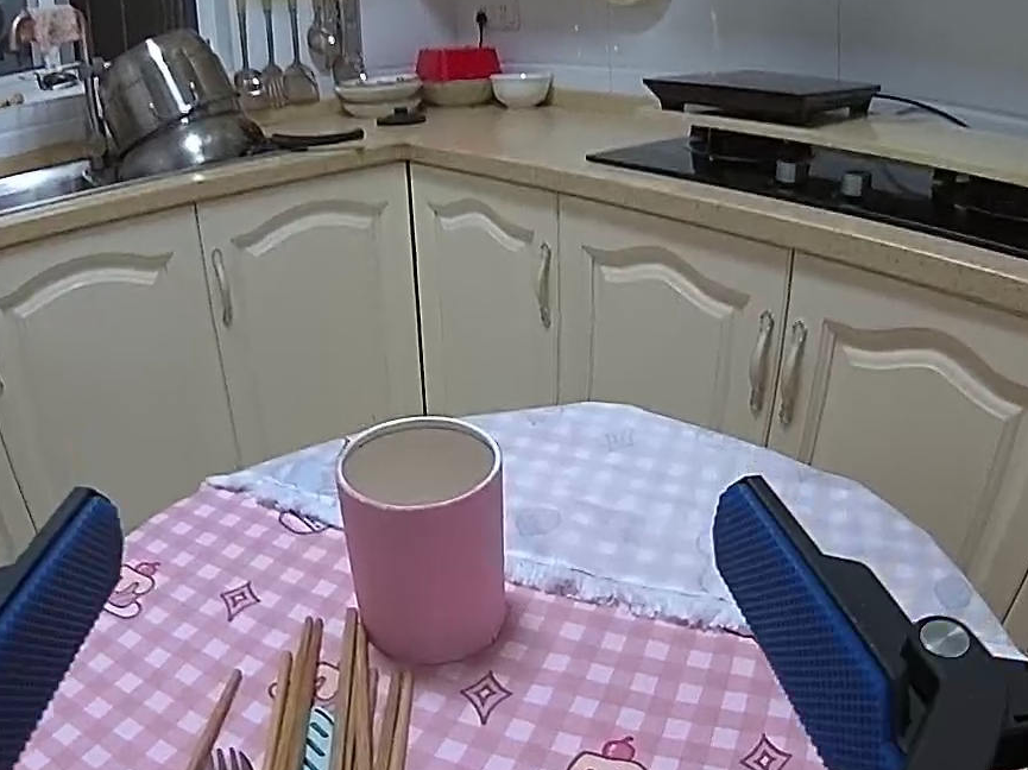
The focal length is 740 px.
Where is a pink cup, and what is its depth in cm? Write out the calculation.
Pixel: (417, 484)
Opposite edges: (346, 544), (503, 538)
Size in pixels = sqrt((503 - 346)**2 + (544 - 538)**2) = 157 px
Real size ~ 7.6 cm
Distance from the camera = focal length * real size / size in pixels = 740 * 7.6 / 157 = 35.8 cm
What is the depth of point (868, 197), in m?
0.817
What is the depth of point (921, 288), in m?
0.657
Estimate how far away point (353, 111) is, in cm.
182.8
